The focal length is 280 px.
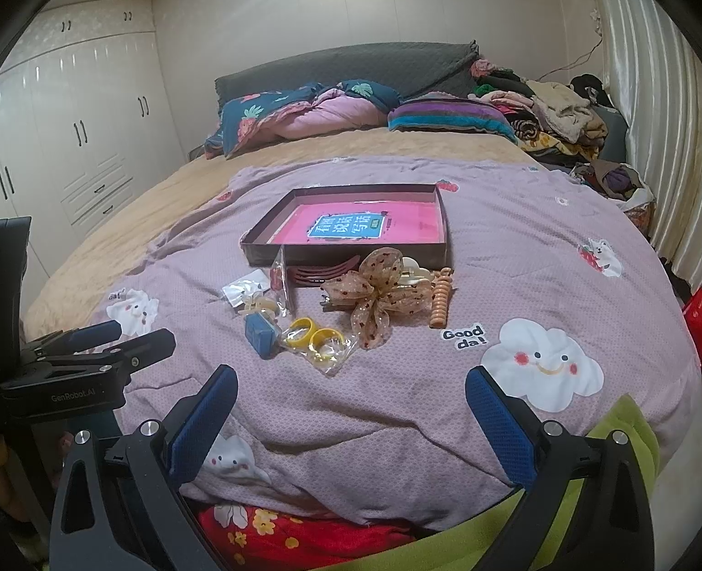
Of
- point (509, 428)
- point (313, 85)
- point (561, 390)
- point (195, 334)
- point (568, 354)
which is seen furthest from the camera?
point (313, 85)

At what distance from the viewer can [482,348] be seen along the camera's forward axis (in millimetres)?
254

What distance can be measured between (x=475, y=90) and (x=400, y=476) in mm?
2234

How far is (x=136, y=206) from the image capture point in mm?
1017

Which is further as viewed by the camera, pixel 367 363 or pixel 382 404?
pixel 367 363

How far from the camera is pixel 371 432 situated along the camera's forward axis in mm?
227

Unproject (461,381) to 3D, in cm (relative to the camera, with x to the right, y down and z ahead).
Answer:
(10.3, 9.0, 23.7)

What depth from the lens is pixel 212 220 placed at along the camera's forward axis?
1.857 ft

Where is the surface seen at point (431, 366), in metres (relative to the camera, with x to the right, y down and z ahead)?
(0.078, 0.078, 0.254)

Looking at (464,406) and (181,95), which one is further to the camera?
(181,95)

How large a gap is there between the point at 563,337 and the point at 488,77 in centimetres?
199.4

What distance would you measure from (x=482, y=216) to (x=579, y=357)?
12.07 inches

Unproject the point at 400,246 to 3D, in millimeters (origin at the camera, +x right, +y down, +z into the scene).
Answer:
(64, -50, 355)

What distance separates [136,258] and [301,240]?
46.6 centimetres

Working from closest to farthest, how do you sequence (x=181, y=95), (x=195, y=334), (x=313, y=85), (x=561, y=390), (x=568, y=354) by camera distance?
1. (x=561, y=390)
2. (x=568, y=354)
3. (x=195, y=334)
4. (x=313, y=85)
5. (x=181, y=95)

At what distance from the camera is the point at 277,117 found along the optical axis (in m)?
1.22

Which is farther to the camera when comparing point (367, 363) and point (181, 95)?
point (181, 95)

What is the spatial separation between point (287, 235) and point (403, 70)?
1.98 metres

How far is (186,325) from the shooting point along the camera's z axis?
0.34 meters

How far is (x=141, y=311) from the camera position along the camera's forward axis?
38.8 cm

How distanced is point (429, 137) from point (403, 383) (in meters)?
1.12

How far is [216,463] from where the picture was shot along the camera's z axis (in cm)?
24.6

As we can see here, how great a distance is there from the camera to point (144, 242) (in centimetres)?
62.9
